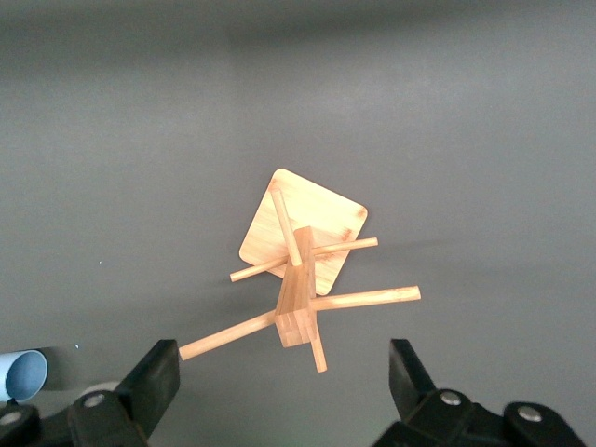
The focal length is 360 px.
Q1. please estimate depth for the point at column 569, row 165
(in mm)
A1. The depth is 562 mm.

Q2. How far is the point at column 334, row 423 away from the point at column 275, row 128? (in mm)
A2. ~520 mm

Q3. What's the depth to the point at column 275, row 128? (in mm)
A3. Somewhere near 564 mm.

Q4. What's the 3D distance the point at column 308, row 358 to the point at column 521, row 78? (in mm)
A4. My estimate is 562 mm.

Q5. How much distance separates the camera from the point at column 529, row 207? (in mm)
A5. The point at column 529, row 207 sits about 573 mm away.

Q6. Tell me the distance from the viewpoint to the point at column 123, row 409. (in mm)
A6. Depth: 104 mm.

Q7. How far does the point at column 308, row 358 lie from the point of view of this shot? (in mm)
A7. It's about 620 mm away.

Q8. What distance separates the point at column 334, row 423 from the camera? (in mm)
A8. Estimated at 637 mm.

